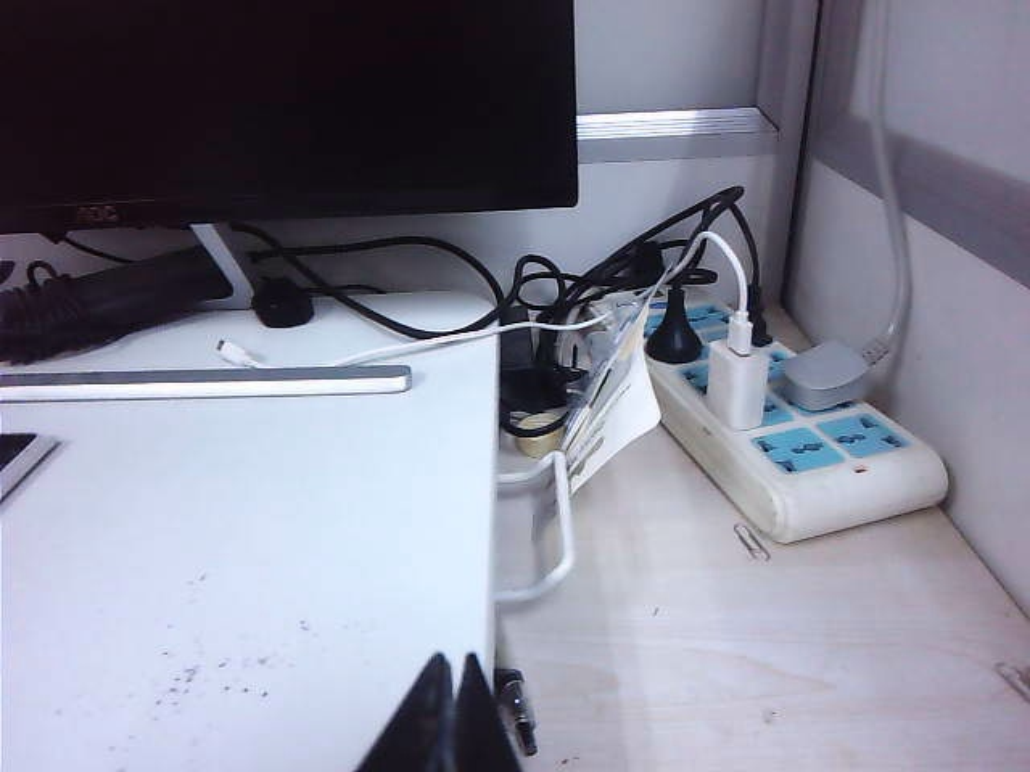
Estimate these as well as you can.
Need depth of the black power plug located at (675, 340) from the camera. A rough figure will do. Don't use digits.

four hundred seventy-two millimetres

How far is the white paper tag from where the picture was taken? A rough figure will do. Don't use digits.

three hundred forty-two millimetres

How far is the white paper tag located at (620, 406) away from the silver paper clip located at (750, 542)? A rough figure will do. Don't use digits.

ninety-seven millimetres

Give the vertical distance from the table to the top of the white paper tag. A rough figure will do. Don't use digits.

eighty-six millimetres

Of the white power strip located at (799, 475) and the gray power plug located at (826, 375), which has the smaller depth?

the white power strip

